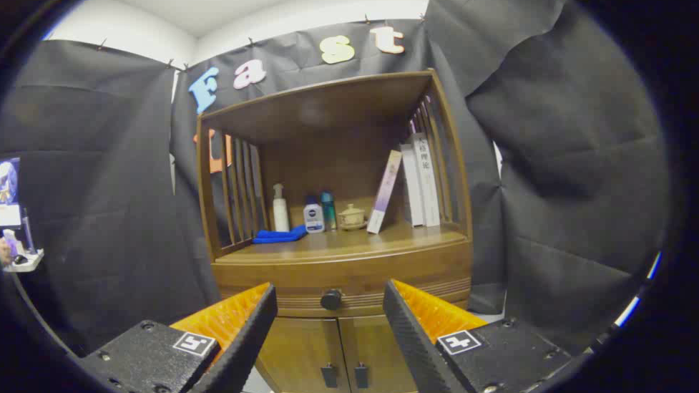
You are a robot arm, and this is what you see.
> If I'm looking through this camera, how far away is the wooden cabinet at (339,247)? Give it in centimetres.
47.6
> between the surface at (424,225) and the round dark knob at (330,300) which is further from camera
surface at (424,225)
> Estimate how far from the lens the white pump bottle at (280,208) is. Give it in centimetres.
71.7
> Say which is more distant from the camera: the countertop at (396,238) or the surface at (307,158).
surface at (307,158)
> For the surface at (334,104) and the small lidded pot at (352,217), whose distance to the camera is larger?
small lidded pot at (352,217)
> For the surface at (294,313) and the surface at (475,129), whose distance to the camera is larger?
surface at (475,129)
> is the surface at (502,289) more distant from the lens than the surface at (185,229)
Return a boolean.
False
